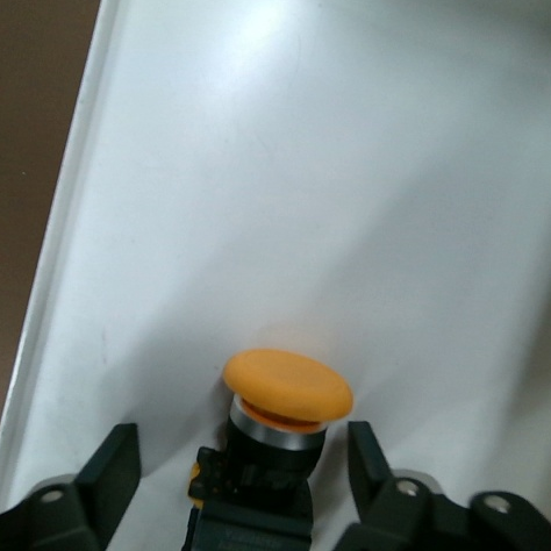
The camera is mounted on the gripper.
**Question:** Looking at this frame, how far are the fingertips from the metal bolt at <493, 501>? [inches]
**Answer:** around 3.4 inches

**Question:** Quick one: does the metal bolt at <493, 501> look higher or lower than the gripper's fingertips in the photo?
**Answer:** lower

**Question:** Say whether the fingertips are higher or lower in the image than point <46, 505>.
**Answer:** higher

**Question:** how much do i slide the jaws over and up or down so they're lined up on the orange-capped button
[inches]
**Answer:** 0.5 inches to the right / 1.2 inches up

